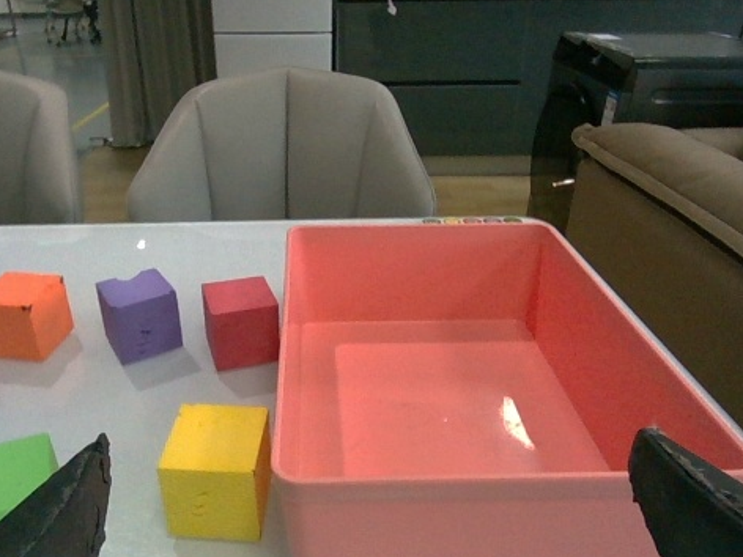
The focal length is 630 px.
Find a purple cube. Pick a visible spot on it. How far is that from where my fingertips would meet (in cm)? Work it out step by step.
Where the fingertips would meet: at (343, 450), depth ~ 10.0 cm
Purple cube: at (140, 313), depth ~ 56.5 cm
Forward = object depth - fingertip depth = 56.5 - 10.0 = 46.5 cm
Right of the fingertips ~ -14.6 cm
Down from the fingertips ~ -1.9 cm
Total distance = sqrt(forward**2 + right**2 + down**2) = sqrt(46.5**2 + (-14.6)**2 + (-1.9)**2) = 48.8 cm
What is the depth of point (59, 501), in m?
0.08
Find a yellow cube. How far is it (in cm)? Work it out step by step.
Location: (214, 471)
Opposite edges: (211, 537), (216, 405)
Size in pixels = sqrt((216 - 211)**2 + (537 - 405)**2) = 132 px
Physical size ~ 8.5 cm
Depth = focal length * physical size / size in pixels = 630 * 8.5 / 132 = 40.6 cm
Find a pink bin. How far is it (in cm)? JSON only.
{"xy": [469, 381], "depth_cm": 54.9}
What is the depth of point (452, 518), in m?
0.33
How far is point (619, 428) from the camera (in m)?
0.44
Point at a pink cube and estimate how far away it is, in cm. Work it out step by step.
Location: (241, 306)
Opposite edges: (237, 279), (248, 366)
Size in pixels = sqrt((248 - 237)**2 + (366 - 279)**2) = 88 px
Physical size ~ 8.1 cm
Depth = focal length * physical size / size in pixels = 630 * 8.1 / 88 = 58.0 cm
